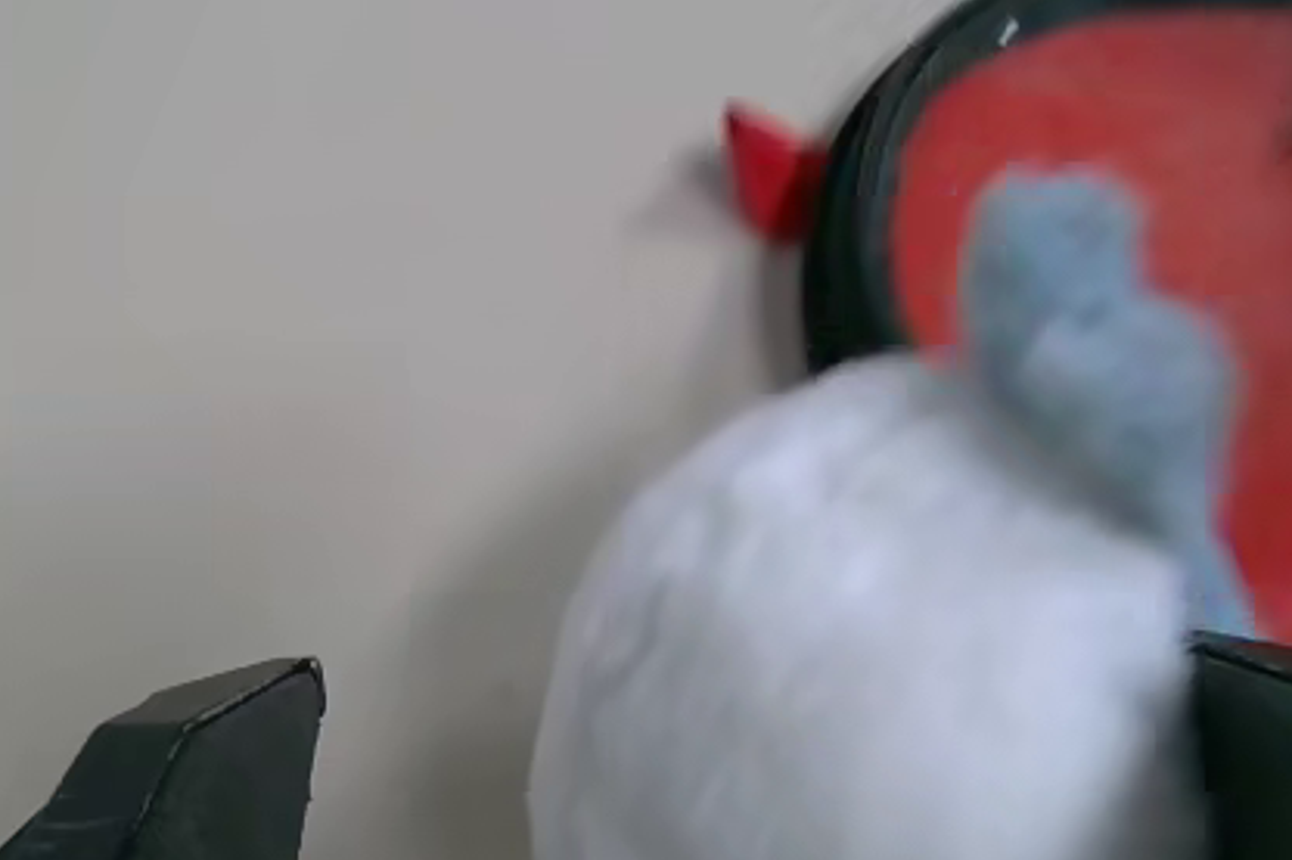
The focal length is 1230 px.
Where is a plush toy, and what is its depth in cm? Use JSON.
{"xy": [874, 824], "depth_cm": 8.5}
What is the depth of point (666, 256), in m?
0.195
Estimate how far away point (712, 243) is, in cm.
19.7
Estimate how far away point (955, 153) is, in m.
0.195
